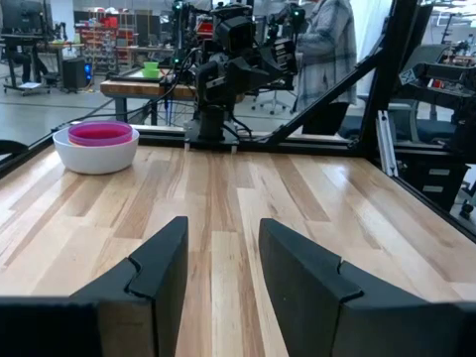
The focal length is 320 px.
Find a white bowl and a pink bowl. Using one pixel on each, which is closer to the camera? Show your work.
White bowl: pixel (92, 160), depth ≈ 57.3 cm
Pink bowl: pixel (101, 129), depth ≈ 66.3 cm
Compare the depths: 57.3 < 66.3
Answer: white bowl
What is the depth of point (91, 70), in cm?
484.8
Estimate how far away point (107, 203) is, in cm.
49.2
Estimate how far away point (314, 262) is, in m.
0.073
